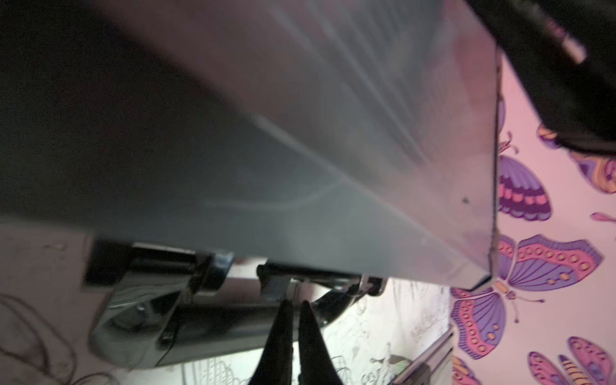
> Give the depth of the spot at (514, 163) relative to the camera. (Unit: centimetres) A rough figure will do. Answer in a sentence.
The spot at (514, 163) sits about 48 cm away.
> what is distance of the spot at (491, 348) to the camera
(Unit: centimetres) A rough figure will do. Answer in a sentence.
I'd say 45 cm.
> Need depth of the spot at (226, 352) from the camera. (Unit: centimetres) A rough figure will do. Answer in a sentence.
It's roughly 10 cm from the lens.
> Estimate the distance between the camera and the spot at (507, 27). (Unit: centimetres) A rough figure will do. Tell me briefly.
Roughly 7 cm from the viewpoint.
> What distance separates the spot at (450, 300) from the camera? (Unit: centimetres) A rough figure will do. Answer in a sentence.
The depth is 51 cm.
